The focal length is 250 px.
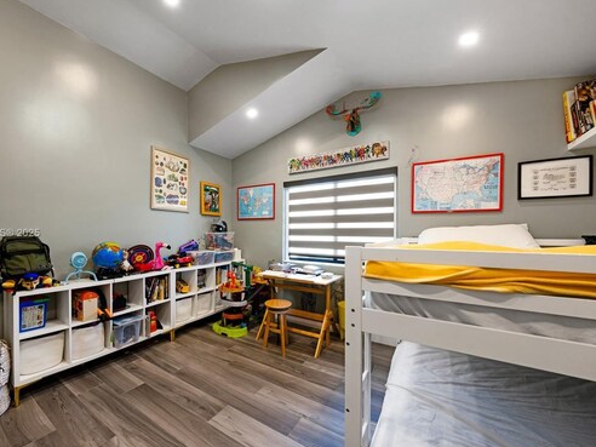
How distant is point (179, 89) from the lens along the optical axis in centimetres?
304

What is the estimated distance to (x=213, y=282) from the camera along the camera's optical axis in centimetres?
300

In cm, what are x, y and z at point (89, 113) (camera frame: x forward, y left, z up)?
(216, 196, 102)

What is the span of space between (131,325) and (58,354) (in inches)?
20.8

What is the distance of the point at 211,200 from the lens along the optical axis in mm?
3407

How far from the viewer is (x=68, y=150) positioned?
2009 millimetres

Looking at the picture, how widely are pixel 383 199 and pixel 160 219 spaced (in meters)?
2.56

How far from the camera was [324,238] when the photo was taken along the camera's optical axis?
324 cm

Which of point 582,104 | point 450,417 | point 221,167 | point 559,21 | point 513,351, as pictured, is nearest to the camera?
point 513,351

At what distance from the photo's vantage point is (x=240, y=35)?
2.22 m

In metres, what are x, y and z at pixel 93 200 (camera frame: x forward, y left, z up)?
(2.17, 1.95, 0.21)

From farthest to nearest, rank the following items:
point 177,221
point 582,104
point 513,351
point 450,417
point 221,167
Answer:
point 221,167
point 177,221
point 582,104
point 450,417
point 513,351

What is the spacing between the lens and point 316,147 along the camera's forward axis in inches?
127

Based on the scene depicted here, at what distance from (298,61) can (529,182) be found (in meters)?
2.23

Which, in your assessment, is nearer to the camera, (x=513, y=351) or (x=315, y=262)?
(x=513, y=351)

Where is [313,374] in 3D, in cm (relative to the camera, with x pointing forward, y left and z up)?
(199, -10, -123)

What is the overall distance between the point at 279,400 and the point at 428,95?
3.02 meters

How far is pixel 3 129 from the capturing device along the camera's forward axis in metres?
1.65

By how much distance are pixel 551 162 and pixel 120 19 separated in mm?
3813

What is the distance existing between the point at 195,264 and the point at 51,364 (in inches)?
56.6

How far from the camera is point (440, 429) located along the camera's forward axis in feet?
3.51

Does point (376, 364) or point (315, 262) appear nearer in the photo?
point (376, 364)

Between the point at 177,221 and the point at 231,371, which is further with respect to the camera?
the point at 177,221
